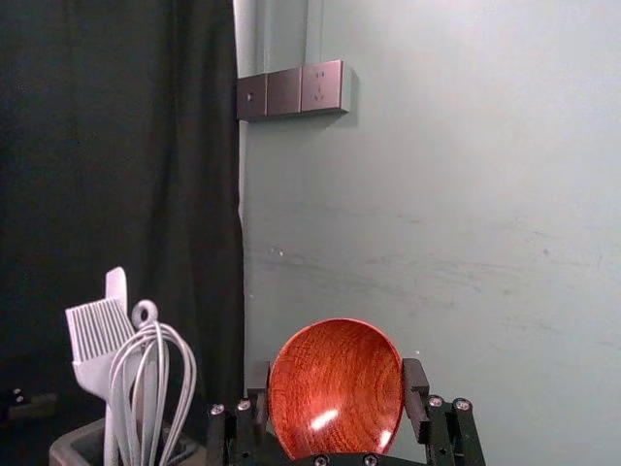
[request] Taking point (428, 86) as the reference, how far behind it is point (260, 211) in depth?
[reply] 0.239 m
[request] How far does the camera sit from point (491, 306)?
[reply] 0.618 m
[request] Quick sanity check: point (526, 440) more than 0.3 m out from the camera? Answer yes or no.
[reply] Yes
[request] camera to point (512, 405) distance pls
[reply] 0.609 m
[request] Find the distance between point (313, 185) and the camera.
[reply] 0.797 m
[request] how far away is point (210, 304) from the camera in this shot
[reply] 0.892 m
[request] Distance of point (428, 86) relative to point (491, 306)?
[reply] 0.381 m
